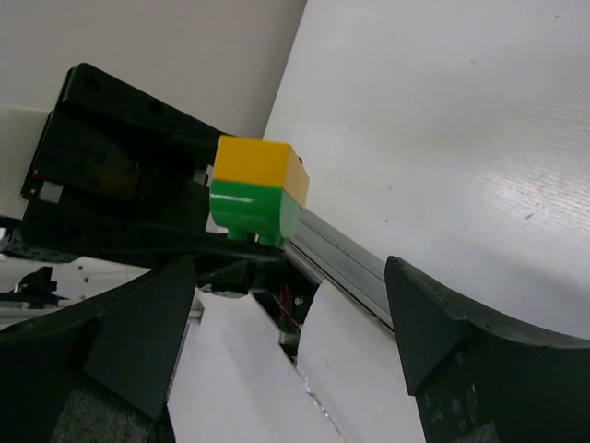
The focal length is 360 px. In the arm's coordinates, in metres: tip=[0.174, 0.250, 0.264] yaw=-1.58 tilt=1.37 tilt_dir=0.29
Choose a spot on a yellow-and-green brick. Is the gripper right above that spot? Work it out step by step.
Yellow-and-green brick: pixel (261, 180)
Spot straight below the gripper: (558, 304)
Offset right in the image ~ -0.002 m
Offset up in the image ~ 0.036 m
Image right, in the arm's axes = (cos(yaw), sin(yaw)) = (cos(-1.58), sin(-1.58)) = (-0.009, -1.000)
Image up, in the arm's axes = (-sin(yaw), cos(yaw)) = (1.000, -0.009)
Move = offset right * image right + offset up * image up = -0.002 * (-0.009, -1.000) + 0.036 * (1.000, -0.009) = (0.036, 0.002) m
Goal = tip + move = (0.174, 0.250) + (0.036, 0.002) = (0.210, 0.252) m
Distance to move = sqrt(0.036**2 + 0.002**2) = 0.036 m
Lined up (within 0.02 m)? 0.036 >= 0.02, so no
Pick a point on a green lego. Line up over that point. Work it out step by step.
Green lego: pixel (246, 208)
Spot straight below the gripper: (558, 304)
Offset right in the image ~ -0.013 m
Offset up in the image ~ 0.027 m
Image right, in the arm's axes = (cos(yaw), sin(yaw)) = (cos(-1.58), sin(-1.58)) = (-0.009, -1.000)
Image up, in the arm's axes = (-sin(yaw), cos(yaw)) = (1.000, -0.009)
Move = offset right * image right + offset up * image up = -0.013 * (-0.009, -1.000) + 0.027 * (1.000, -0.009) = (0.027, 0.013) m
Goal = tip + move = (0.174, 0.250) + (0.027, 0.013) = (0.201, 0.263) m
Distance to move = sqrt(0.027**2 + 0.013**2) = 0.030 m
Lined up before the move (within 0.02 m)? 0.030 >= 0.02, so no
